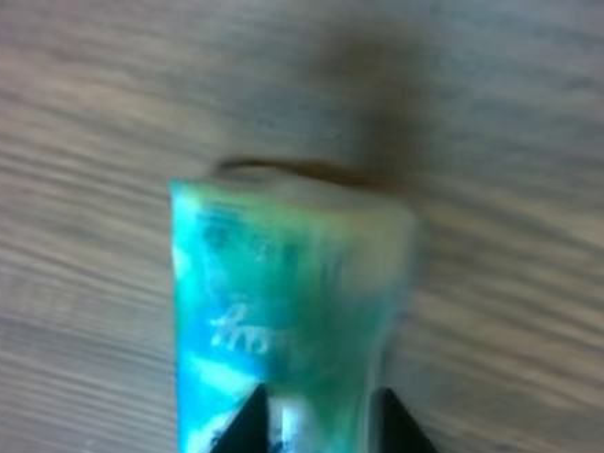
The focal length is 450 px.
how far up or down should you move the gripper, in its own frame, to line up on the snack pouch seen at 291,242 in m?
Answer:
Around 0.036m up, I think.
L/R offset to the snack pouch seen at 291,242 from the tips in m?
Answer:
Estimate: 0.009m to the left.
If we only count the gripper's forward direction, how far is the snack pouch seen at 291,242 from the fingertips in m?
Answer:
Close to 0.005m.
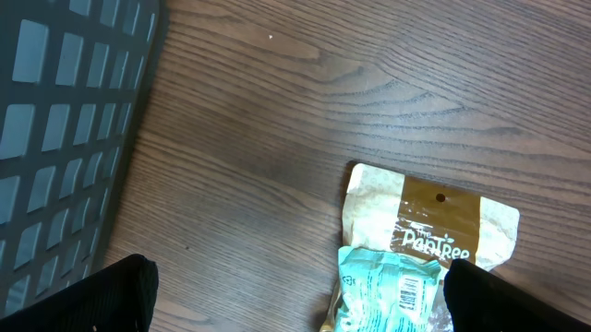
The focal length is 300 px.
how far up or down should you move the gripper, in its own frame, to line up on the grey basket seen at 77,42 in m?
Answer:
Around 0.063m up, I think.
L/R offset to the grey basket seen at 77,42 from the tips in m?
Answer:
Estimate: 0.109m to the left.
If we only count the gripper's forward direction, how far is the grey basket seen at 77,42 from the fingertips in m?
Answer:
Close to 0.089m.
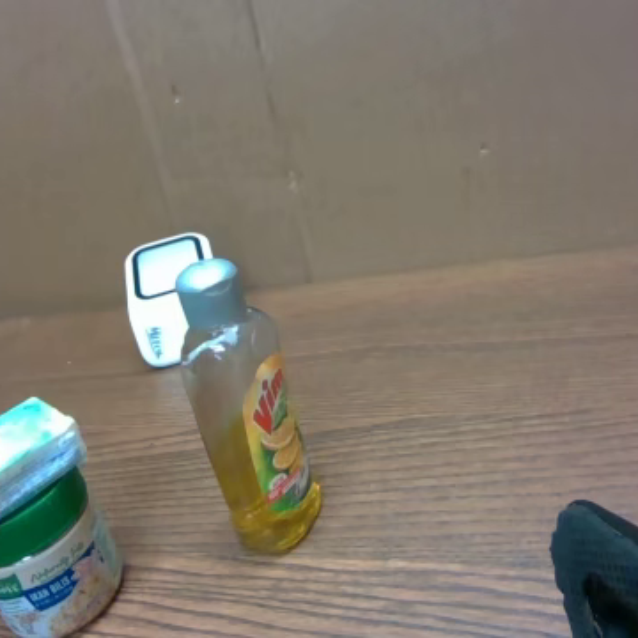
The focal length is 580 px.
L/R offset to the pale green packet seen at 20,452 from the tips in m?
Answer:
Estimate: 0.124m to the left.
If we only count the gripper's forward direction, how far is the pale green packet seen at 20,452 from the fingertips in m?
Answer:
Close to 0.147m.
